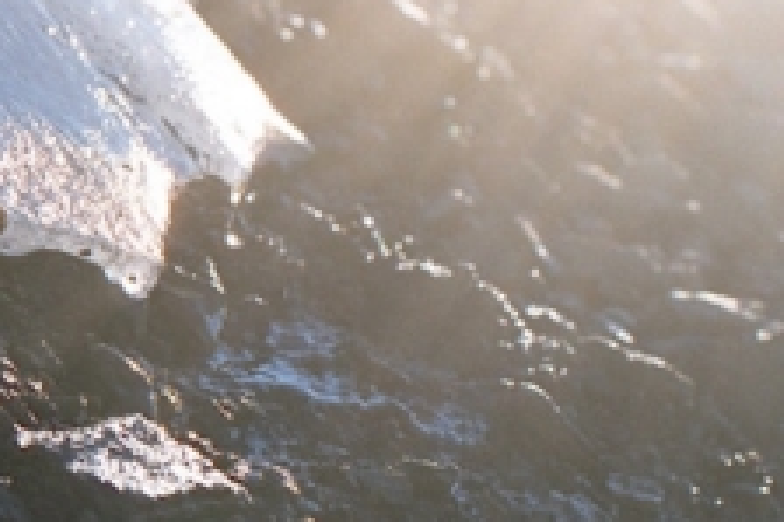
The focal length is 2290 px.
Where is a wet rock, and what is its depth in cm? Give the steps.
Location: (138, 471)
Endpoints: (22, 436), (243, 499)
Apparent size = sqrt((243 - 22)^2 + (499 - 436)^2) = 230 px
Actual size ≈ 5.4 cm
Distance from the camera = focal length * actual size / apparent size = 2290 * 5.4 / 230 = 53.8 cm
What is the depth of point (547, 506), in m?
0.607
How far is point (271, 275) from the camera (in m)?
0.655
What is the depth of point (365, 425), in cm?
60.8
